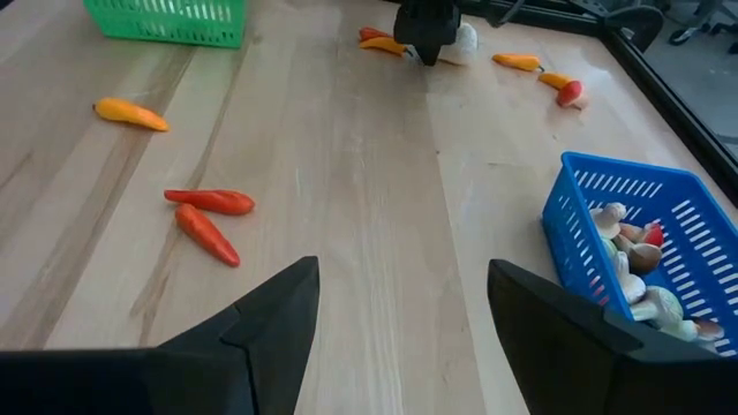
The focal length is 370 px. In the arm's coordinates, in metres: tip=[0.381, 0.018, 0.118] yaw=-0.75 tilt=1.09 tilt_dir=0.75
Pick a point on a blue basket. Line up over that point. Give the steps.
Blue basket: pixel (646, 249)
Spot straight below the gripper: (361, 393)
Error right in the image ≈ 0.204 m
Error up in the image ≈ 0.098 m
Image right, in the arm's axes = (cos(yaw), sin(yaw)) = (cos(-0.75), sin(-0.75)) = (0.732, -0.682)
Image up, in the arm's axes = (-sin(yaw), cos(yaw)) = (0.682, 0.732)
Move = error right * image right + error up * image up = 0.204 * (0.732, -0.682) + 0.098 * (0.682, 0.732) = (0.216, -0.067) m
New position = tip + move = (0.381, 0.018) + (0.216, -0.067) = (0.597, -0.049) m
Distance to move = sqrt(0.216^2 + (-0.067)^2) = 0.226 m
Lined up already (within 0.02 m)? 0.226 >= 0.02, so no
